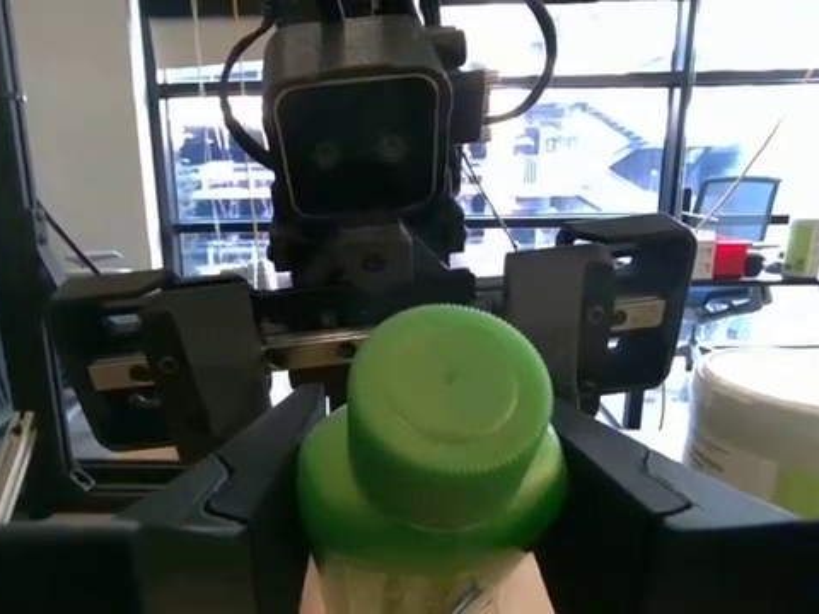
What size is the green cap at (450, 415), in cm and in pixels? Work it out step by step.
Physical size ≈ 2.7 cm
Edges: (450, 306), (450, 527)
Size in the image = 527 − 306 = 221 px
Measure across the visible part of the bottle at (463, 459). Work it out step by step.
Physical size ≈ 3.7 cm
Edges: (299, 459), (562, 459)
Size in the image = 562 − 299 = 263 px
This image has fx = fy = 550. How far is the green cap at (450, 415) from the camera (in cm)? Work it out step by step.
Depth = focal length × physical size ÷ size in the image = 550 × 2.7 ÷ 221 = 6.7 cm
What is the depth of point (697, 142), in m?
3.256
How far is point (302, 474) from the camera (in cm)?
7.8
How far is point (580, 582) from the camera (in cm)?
7.4
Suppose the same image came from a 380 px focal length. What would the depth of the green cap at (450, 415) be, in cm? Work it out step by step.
Depth = focal length × physical size ÷ size in the image = 380 × 2.7 ÷ 221 = 4.6 cm
